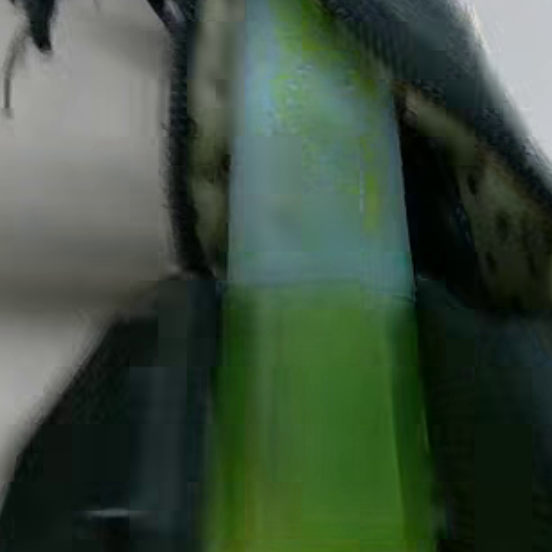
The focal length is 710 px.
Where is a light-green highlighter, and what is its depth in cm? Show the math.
Location: (317, 333)
Edge pixels: (227, 269), (411, 273)
Apparent size = sqrt((411 - 227)^2 + (273 - 269)^2) = 184 px
Real size ≈ 2.4 cm
Depth = focal length * real size / apparent size = 710 * 2.4 / 184 = 9.3 cm
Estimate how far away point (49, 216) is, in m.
0.15
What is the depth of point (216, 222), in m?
0.11
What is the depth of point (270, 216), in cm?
9.7
